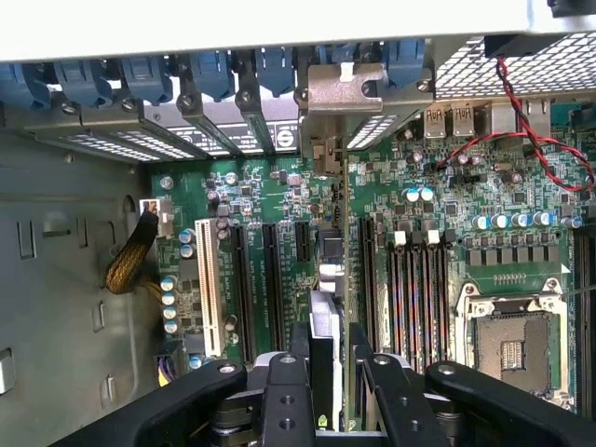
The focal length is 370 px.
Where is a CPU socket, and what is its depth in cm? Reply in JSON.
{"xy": [507, 349], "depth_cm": 24.0}
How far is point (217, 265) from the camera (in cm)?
23.2
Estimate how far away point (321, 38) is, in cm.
8.4
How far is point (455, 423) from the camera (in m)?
0.096
